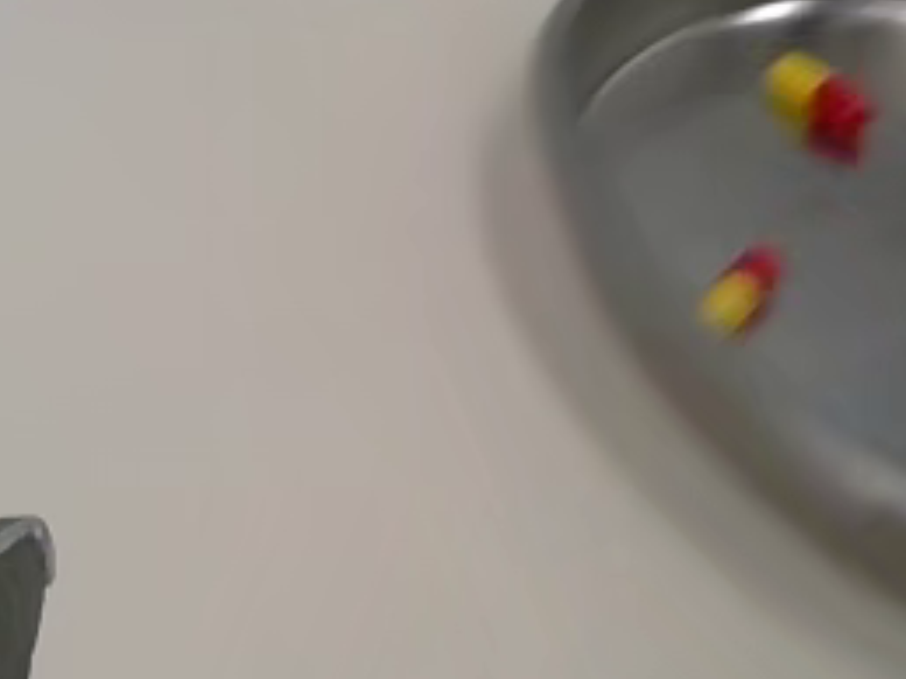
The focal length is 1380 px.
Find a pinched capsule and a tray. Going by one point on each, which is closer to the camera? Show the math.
Pinched capsule: pixel (809, 96), depth ≈ 23.6 cm
Tray: pixel (893, 404), depth ≈ 19.6 cm
Comparison: 19.6 < 23.6
Closer to the camera: tray
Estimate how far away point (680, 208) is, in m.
0.227
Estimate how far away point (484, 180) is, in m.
0.233
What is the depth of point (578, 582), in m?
0.171
